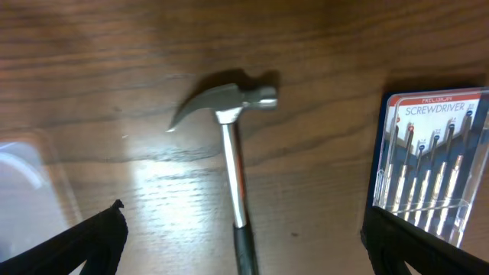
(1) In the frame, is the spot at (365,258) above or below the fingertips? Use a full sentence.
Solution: The spot at (365,258) appears below the fingertips in the frame.
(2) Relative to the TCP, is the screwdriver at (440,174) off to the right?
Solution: yep
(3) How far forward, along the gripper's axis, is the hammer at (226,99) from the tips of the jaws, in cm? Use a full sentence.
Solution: Only counting the approach direction, the hammer at (226,99) is forward of the fingertip plane by 6.7cm.
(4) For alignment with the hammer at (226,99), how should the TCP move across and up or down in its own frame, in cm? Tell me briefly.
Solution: Shift 0.9cm left and 3.1cm up.
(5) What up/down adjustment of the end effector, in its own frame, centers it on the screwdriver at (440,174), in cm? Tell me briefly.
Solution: You'd move 2.9cm down.
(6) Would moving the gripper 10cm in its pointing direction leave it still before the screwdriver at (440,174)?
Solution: nope
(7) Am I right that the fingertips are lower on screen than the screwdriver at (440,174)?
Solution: Yep.
